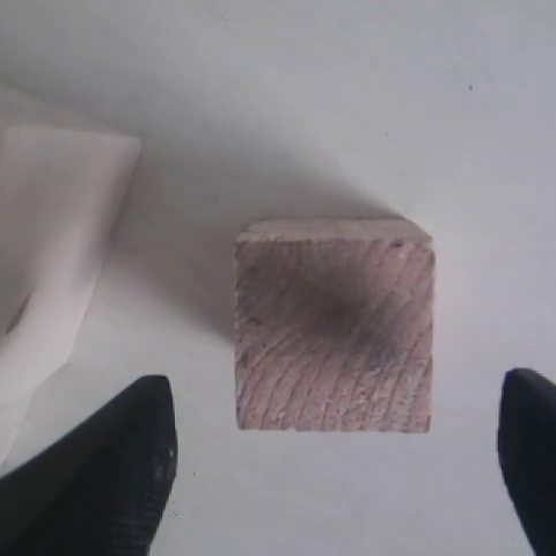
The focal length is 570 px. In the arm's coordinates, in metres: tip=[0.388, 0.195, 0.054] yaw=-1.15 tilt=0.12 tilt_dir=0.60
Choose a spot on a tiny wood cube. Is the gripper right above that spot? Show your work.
Tiny wood cube: at (334, 315)
Spot straight below the gripper: (336, 368)
Error right in the picture ≈ -0.001 m
Error up in the picture ≈ 0.013 m
Picture right, in the arm's axes = (cos(yaw), sin(yaw)) = (cos(-1.15), sin(-1.15)) = (0.408, -0.913)
Picture up, in the arm's axes = (-sin(yaw), cos(yaw)) = (0.913, 0.408)
Move = error right × picture right + error up × picture up = -0.001 × (0.408, -0.913) + 0.013 × (0.913, 0.408) = (0.011, 0.006) m
New position = tip + move = (0.388, 0.195) + (0.011, 0.006) = (0.399, 0.201) m
Distance to move = √(0.011² + 0.006²) = 0.013 m
Lined up (within 0.02 m)? 0.013 < 0.02, so yes
